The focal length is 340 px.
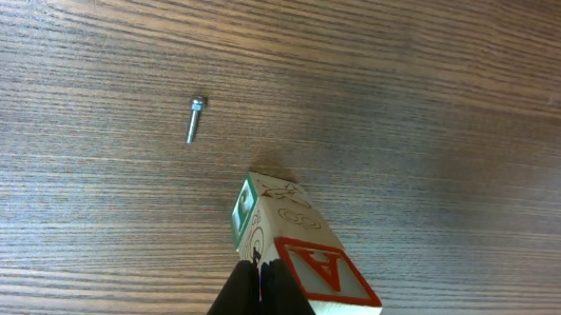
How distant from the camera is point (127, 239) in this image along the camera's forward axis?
173 mm

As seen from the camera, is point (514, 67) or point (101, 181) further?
point (514, 67)

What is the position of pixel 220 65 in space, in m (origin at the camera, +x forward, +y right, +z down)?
(0.154, -0.027, -0.042)

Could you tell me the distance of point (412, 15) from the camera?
0.548 ft

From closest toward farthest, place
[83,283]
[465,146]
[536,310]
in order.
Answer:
[83,283] < [465,146] < [536,310]

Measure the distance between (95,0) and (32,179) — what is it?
8.6 centimetres

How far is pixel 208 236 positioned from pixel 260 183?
0.153 feet

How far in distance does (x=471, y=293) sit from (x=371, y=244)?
0.340 ft

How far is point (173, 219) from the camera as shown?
6.92 inches

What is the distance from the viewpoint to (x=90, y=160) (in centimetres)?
15.4

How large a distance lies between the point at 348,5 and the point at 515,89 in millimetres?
113

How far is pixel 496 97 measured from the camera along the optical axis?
0.20 m

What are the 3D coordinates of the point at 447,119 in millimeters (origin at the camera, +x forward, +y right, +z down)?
(194, 93, -21)

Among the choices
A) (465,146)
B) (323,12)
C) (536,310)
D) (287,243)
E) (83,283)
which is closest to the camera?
(287,243)

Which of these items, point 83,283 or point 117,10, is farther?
point 83,283

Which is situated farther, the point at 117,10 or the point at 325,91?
the point at 325,91

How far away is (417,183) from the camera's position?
20.5cm

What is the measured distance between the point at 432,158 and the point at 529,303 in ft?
0.58

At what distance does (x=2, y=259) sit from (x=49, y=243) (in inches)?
0.92

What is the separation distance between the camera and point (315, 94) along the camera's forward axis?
0.17m

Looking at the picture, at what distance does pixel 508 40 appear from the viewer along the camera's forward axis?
185mm

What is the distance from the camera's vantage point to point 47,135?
0.15 metres

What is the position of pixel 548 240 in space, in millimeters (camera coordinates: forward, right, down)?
(253, 193, 60)
